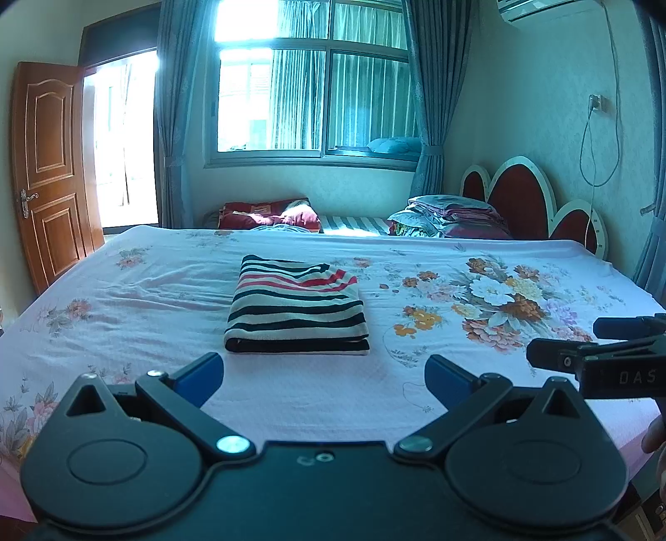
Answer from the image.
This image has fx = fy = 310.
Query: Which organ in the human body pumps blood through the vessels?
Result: The heart pumps blood through the vessels.
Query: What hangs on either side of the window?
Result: Blue-grey curtains hang on either side of the window.
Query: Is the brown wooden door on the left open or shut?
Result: Open
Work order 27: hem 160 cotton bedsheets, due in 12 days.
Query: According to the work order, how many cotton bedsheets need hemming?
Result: 160 bedsheets
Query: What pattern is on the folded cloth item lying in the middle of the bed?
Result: Stripes
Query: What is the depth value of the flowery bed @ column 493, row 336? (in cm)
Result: ~51.3 cm
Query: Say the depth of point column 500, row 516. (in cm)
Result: ~3.6 cm
